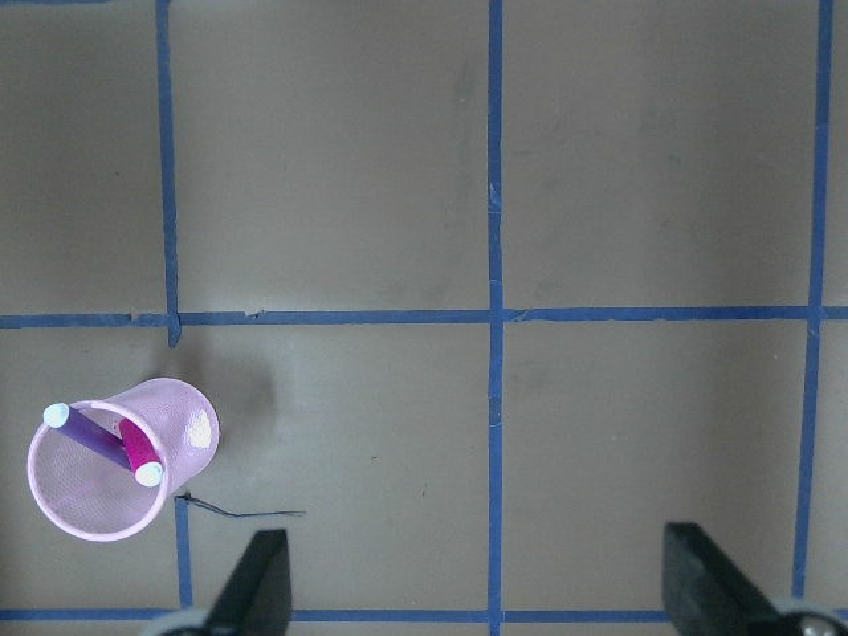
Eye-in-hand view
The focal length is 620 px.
the pink pen at 146,464 left or right of hand - left
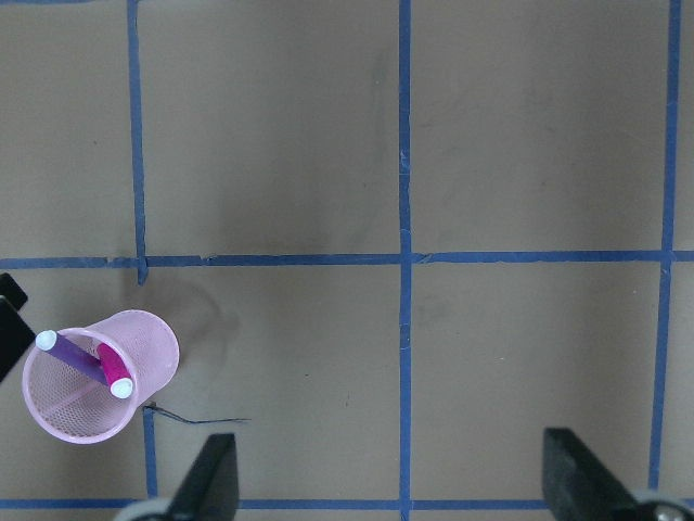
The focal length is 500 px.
the pink pen left or right of hand - left
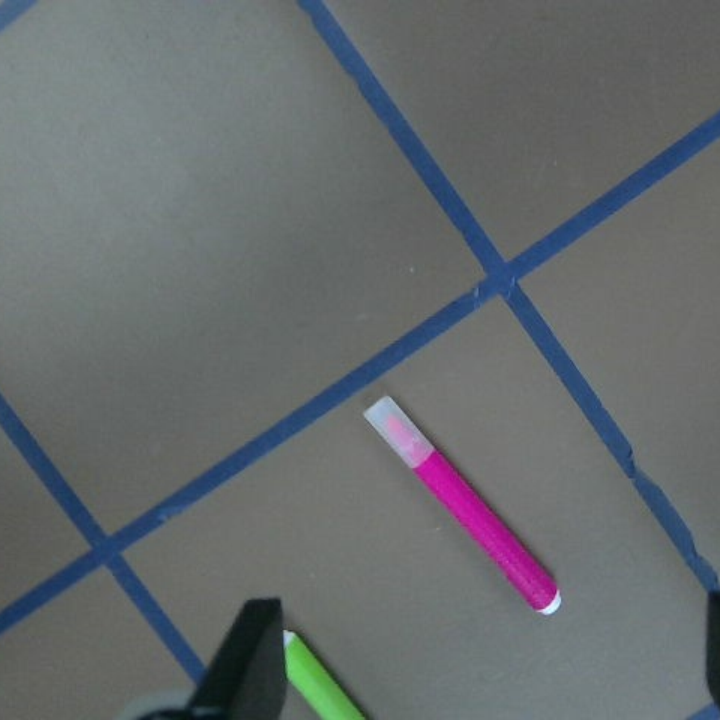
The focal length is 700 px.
the pink pen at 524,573 left or right of hand - right
